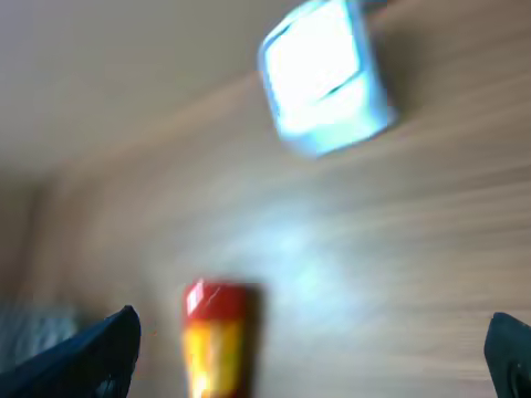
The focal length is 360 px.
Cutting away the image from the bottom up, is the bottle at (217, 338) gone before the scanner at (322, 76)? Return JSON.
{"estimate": "yes"}
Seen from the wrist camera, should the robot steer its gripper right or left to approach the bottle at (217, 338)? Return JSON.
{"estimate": "left"}
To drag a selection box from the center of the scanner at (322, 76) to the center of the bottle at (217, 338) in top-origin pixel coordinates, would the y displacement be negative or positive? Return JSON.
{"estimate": "positive"}
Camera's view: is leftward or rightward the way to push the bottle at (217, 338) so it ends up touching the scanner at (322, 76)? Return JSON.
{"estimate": "rightward"}
